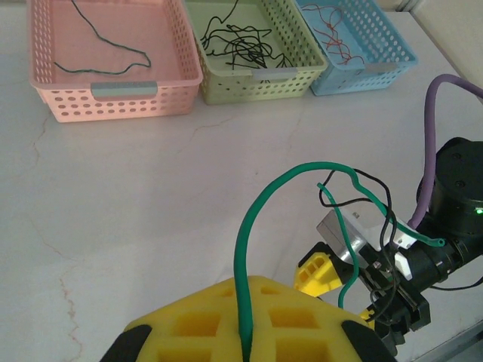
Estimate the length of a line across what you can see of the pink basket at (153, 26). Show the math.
Actual size ≈ 20.8 cm
Opposite edges: (30, 61), (197, 56)
Size in pixels = √((197 - 30)² + (61 - 56)²) = 167 px
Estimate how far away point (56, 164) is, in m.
0.39
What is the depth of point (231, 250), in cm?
39.8
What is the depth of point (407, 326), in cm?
24.8
